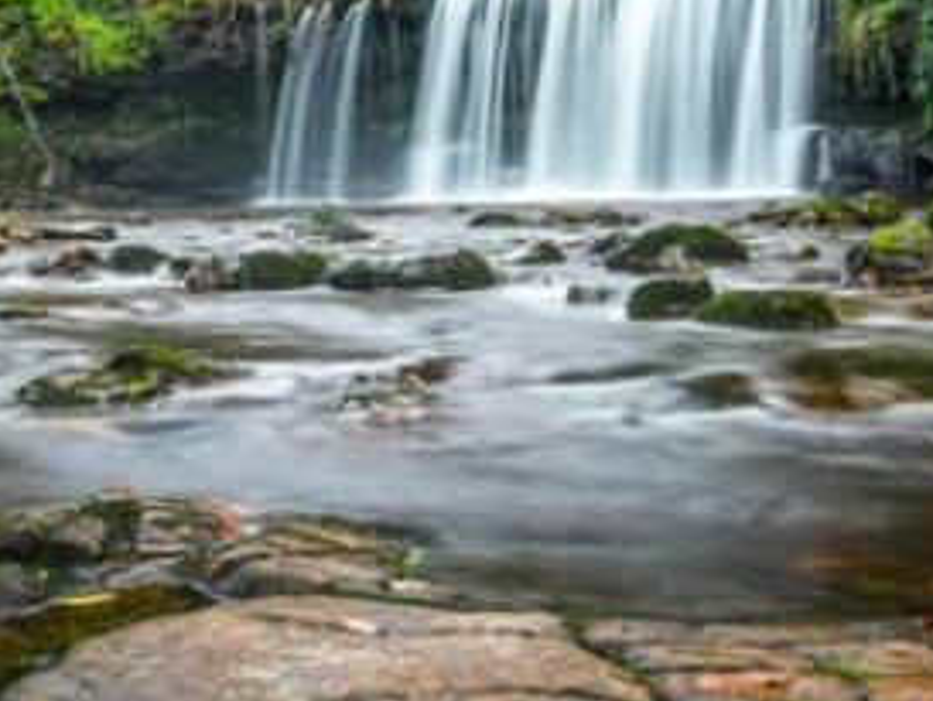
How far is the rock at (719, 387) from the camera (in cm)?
610.2
